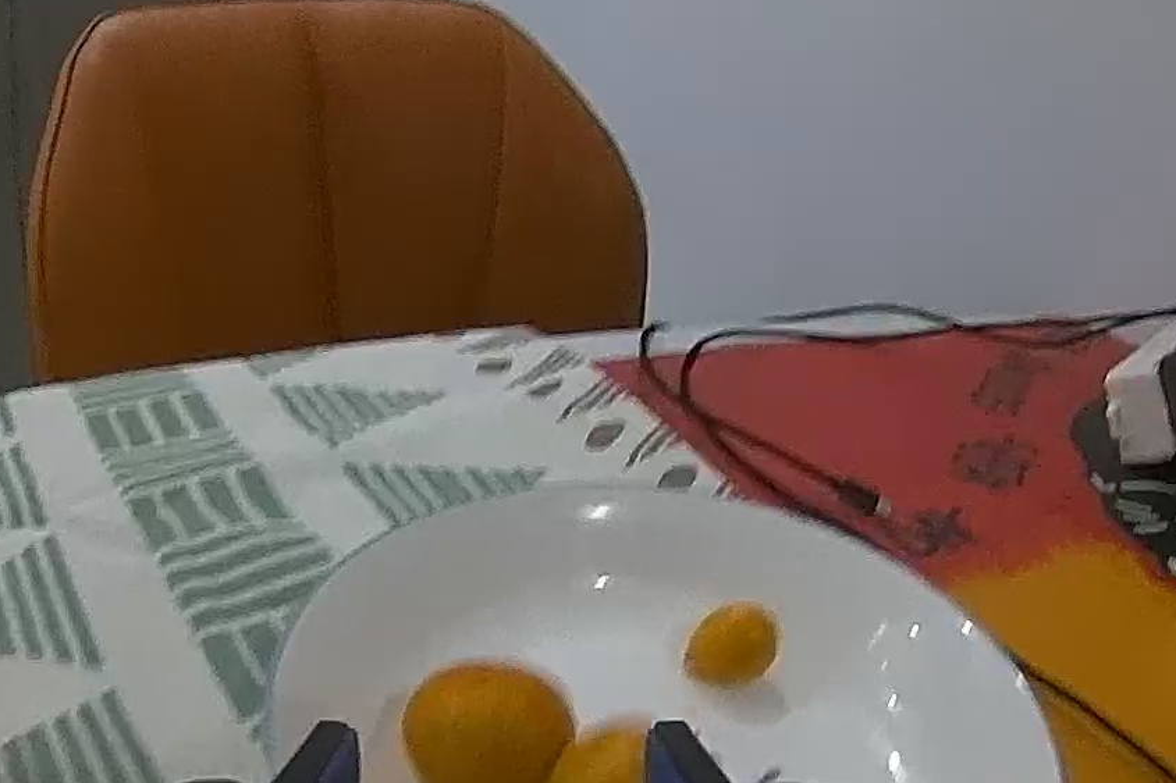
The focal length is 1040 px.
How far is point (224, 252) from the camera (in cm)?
67.5
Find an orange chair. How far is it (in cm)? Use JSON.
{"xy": [331, 185], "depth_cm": 73.7}
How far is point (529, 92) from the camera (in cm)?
76.6
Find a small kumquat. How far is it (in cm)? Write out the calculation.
Pixel: (731, 640)
Edge pixels: (685, 646), (780, 646)
Size in pixels = 780 - 685 = 95 px
Real size: about 2.7 cm
Depth = focal length * real size / size in pixels = 1040 * 2.7 / 95 = 29.6 cm
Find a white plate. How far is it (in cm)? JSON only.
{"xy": [909, 630], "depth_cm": 29.5}
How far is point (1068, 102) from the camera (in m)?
0.716
